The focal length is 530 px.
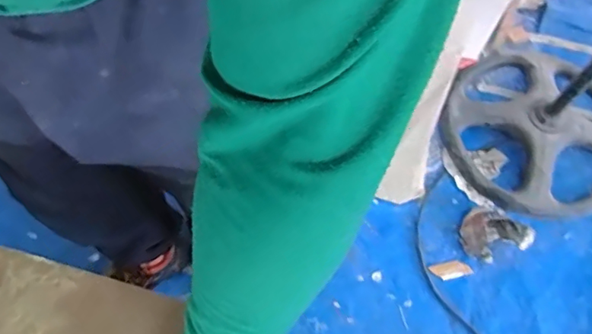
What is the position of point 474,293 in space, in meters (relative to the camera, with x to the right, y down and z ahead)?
(0.415, 0.293, 1.221)

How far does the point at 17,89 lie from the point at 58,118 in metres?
0.044

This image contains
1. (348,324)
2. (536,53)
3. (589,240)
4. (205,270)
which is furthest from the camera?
(536,53)

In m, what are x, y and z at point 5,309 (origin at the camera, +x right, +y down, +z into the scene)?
(-0.284, 0.139, 0.515)

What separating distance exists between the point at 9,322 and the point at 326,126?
17.73 inches

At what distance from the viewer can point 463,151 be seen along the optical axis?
53.48 inches

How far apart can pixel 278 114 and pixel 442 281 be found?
1120mm

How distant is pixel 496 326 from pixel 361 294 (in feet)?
1.028

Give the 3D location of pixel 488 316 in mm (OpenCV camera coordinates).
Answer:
(439, 342, 1202)

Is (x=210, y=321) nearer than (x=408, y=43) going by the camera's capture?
No

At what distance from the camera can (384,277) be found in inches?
48.53

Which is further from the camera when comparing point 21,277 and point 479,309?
point 479,309

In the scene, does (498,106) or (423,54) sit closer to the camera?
(423,54)

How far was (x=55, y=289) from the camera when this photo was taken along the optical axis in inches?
20.69

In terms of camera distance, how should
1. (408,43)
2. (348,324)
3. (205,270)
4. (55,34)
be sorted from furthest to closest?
(348,324)
(55,34)
(205,270)
(408,43)

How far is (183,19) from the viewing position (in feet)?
1.401

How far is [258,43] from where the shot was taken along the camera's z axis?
18.8 centimetres

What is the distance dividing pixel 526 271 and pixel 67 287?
1.079 meters

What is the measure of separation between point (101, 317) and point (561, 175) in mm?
1220

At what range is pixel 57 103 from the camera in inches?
19.56

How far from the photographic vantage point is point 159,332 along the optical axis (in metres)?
0.508

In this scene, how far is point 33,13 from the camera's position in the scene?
1.367 feet

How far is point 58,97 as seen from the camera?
0.490 metres
